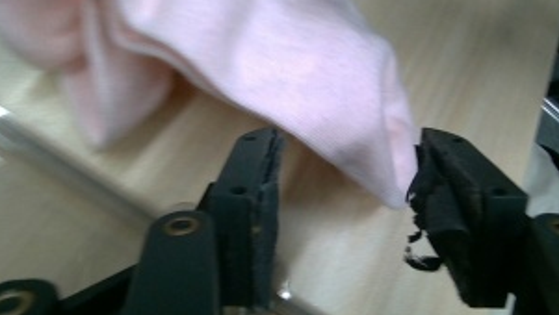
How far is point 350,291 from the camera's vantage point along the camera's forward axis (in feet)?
0.456

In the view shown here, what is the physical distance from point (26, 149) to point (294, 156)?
0.082m

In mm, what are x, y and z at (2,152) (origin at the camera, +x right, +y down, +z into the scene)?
(-78, -1, 120)

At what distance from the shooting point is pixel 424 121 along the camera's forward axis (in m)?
0.171

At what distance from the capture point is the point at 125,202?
0.126 meters

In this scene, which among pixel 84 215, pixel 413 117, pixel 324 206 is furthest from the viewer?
pixel 413 117

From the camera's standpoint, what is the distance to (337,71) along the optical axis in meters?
0.098

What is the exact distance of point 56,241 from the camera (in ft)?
0.387

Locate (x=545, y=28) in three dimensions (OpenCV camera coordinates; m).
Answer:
(0.155, -0.075, 0.219)

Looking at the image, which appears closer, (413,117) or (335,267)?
(335,267)

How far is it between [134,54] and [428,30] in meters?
0.138

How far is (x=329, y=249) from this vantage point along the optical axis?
14.1 cm

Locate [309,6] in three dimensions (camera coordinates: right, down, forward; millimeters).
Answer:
(8, -39, 103)

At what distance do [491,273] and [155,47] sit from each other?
85 mm

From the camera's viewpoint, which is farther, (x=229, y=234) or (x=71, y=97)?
(x=71, y=97)

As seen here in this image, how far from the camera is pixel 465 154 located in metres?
0.084

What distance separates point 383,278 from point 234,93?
0.301ft

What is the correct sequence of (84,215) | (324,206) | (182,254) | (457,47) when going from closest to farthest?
(182,254) < (84,215) < (324,206) < (457,47)

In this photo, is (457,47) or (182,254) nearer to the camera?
(182,254)

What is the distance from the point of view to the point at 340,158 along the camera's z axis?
9.9cm

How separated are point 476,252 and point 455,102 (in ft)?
0.415

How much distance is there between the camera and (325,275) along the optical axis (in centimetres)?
13.8

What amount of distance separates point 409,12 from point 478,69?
0.148 ft
